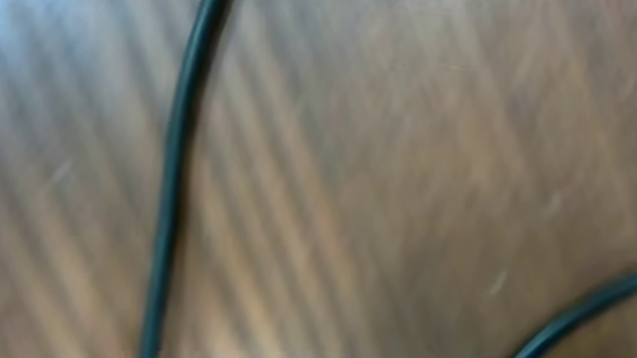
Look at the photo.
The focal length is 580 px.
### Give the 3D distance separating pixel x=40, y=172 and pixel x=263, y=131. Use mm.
About 40 millimeters.

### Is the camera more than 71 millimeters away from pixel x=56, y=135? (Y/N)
Y.

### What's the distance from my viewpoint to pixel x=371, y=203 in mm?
About 94 millimeters.

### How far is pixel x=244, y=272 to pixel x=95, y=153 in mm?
About 32 millimeters.

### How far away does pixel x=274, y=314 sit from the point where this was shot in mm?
About 99 millimeters.

